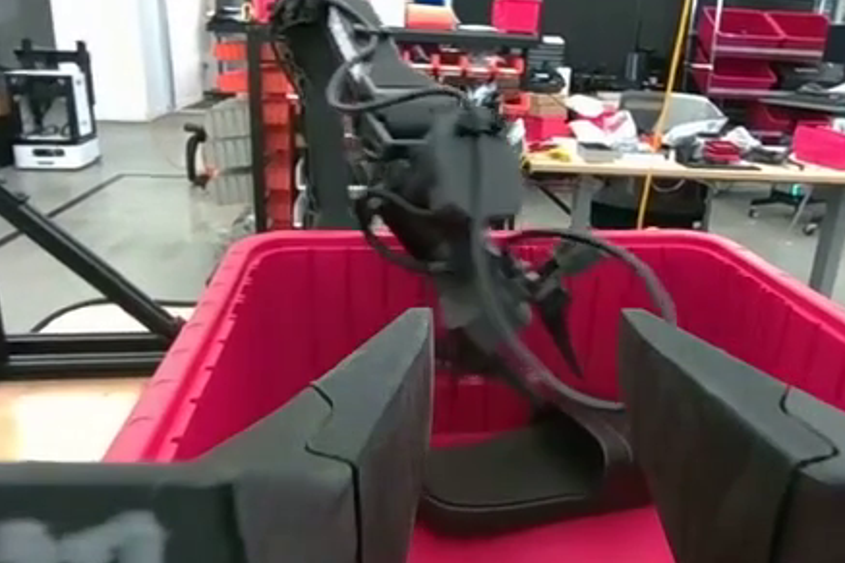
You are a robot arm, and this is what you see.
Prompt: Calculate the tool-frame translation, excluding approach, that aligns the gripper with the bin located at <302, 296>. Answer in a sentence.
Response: It's 14.3 cm left and 17.9 cm down in the gripper's frame.

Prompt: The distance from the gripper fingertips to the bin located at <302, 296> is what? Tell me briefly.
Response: About 42.9 cm from the bin located at <302, 296>.

